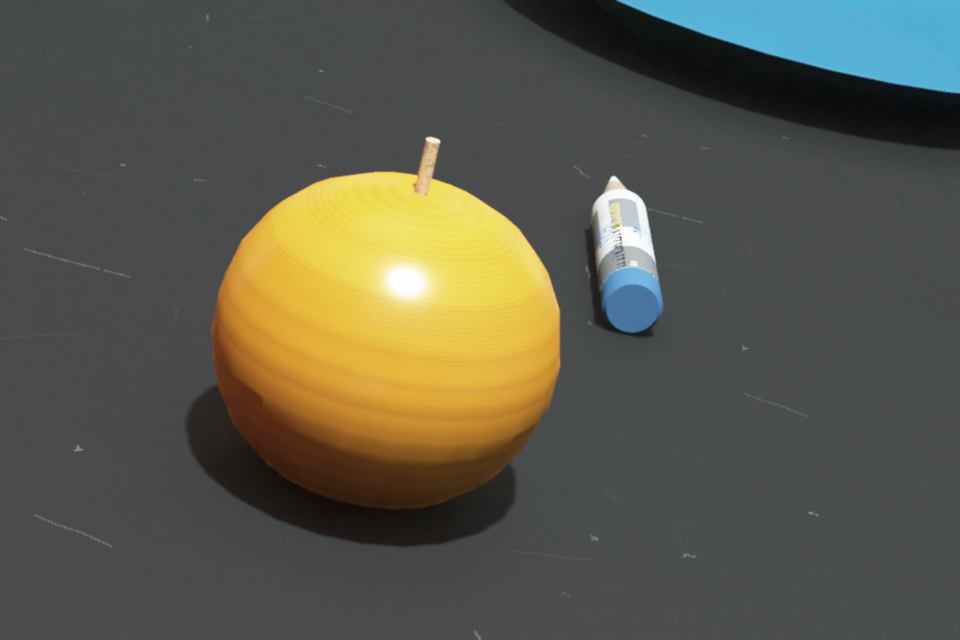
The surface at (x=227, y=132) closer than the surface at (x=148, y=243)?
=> no
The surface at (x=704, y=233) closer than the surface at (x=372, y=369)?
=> no
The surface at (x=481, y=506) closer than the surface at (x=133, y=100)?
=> yes
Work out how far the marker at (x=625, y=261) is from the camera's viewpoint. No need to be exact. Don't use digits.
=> twenty inches
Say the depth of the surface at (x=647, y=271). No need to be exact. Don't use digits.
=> twenty inches
